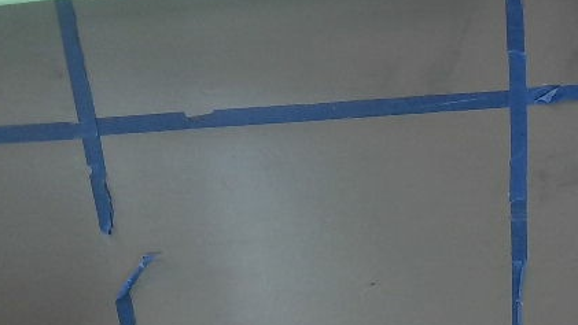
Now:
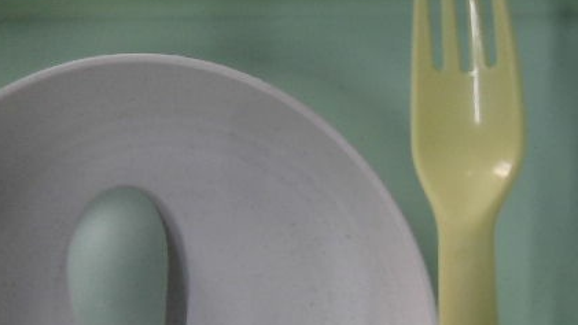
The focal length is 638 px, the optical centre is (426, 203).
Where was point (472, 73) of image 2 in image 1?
out of view
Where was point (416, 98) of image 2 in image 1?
out of view
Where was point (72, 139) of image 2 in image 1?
out of view
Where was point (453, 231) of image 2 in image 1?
out of view
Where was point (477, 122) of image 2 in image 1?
out of view
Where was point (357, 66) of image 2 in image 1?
out of view
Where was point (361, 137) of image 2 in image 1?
out of view
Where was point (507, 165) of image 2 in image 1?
out of view
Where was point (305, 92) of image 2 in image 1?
out of view
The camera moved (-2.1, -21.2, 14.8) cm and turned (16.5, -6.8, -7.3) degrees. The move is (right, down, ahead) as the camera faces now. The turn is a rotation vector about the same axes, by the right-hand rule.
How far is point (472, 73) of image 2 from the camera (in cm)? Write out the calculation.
Match in image 1: out of view, so can't triangulate
Estimated depth: about 19.0 cm
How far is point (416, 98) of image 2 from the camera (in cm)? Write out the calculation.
Match in image 1: out of view, so can't triangulate
Estimated depth: about 18.9 cm
